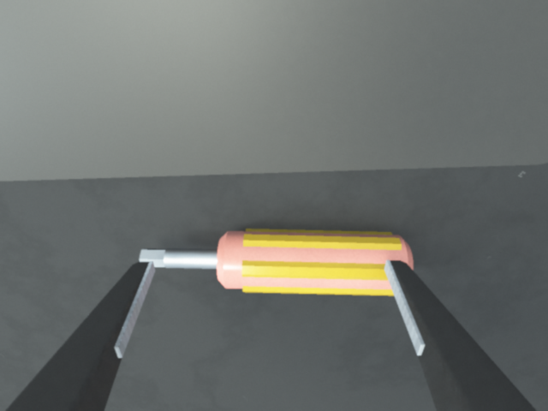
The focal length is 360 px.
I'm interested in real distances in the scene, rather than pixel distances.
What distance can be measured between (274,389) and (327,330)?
59 millimetres

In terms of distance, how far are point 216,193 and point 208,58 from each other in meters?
0.051

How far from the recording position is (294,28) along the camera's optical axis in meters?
0.114

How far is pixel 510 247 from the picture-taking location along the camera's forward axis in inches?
6.21

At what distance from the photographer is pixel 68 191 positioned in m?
0.146

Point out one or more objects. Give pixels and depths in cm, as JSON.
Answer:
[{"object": "screwdriver", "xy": [294, 260], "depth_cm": 13.6}]

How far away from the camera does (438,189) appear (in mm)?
144

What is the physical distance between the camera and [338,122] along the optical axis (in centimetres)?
12.9

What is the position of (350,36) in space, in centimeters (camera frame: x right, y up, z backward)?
(2.4, 5.3, -11.5)

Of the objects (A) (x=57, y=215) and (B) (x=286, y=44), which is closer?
(B) (x=286, y=44)

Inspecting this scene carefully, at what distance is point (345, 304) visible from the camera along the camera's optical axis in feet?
0.582

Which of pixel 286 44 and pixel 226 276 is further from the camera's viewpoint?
pixel 226 276

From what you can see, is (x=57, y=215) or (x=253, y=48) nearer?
(x=253, y=48)

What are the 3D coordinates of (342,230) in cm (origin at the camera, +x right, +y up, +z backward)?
(2.9, -1.1, -15.4)

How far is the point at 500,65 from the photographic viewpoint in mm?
119

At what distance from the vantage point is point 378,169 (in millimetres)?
139

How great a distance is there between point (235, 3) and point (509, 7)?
83mm

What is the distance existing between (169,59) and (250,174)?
4.9cm
